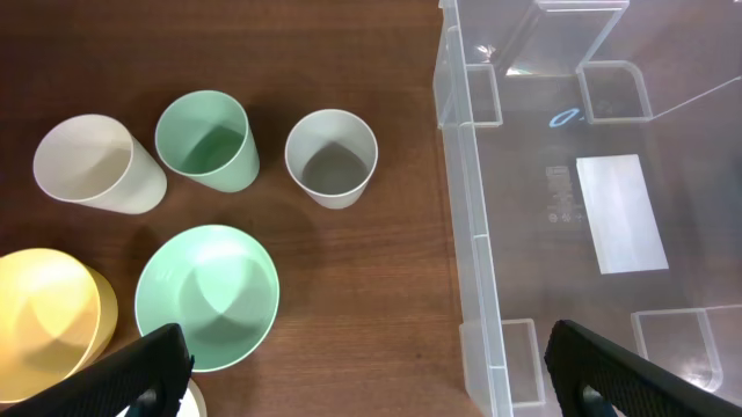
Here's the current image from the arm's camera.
Q1. Quick one: lateral offset from the jaws to the green cup @ (204, 143), in inches?
A1. 6.6 in to the left

Q2. How far do I need to slide sideways to line up with the yellow bowl @ (58, 297), in inches?
A2. 11.6 in to the left

Q3. How far does the TCP still need to travel forward to reach the level of the yellow bowl @ (58, 297), in inches?
A3. 8.2 in

Q4. What's the remaining forward stroke to the green cup @ (204, 143), in inches?
A4. 11.6 in

